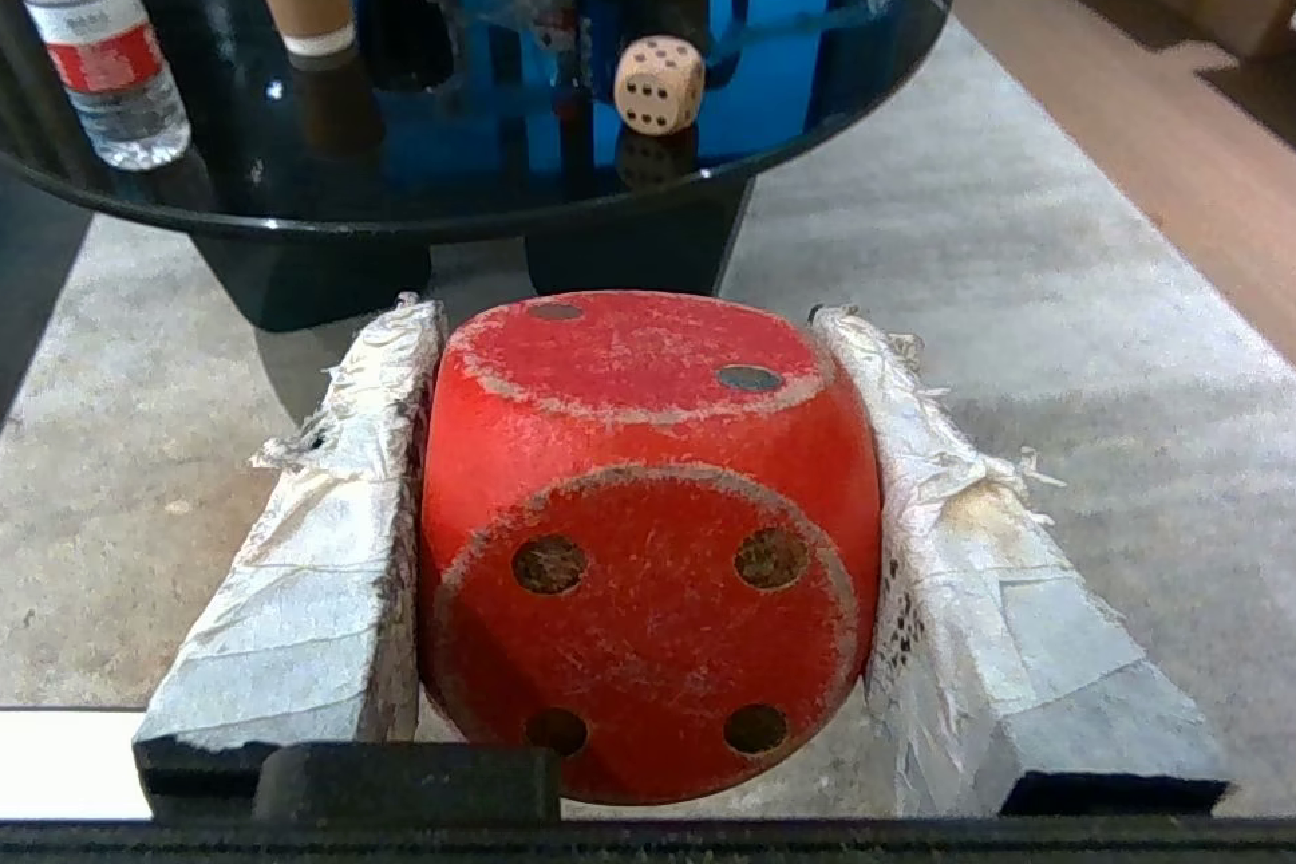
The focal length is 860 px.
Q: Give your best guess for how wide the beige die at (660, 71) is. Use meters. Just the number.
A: 0.061
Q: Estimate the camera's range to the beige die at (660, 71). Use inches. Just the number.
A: 22.6
